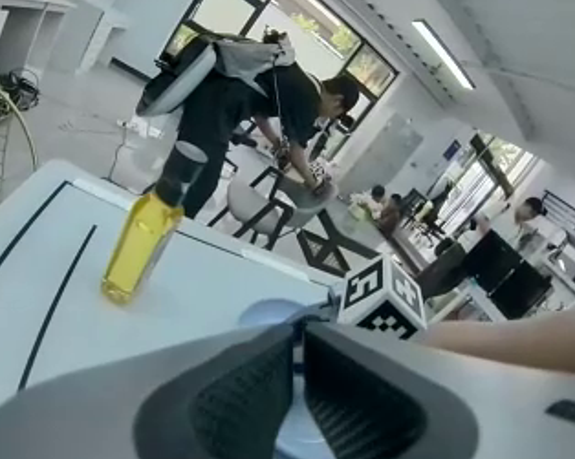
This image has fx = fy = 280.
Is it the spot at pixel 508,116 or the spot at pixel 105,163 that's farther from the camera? the spot at pixel 508,116
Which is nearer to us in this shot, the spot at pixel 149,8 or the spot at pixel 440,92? the spot at pixel 149,8
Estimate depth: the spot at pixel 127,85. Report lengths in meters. roughly 2.83 metres
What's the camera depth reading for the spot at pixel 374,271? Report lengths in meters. roughly 0.28 metres
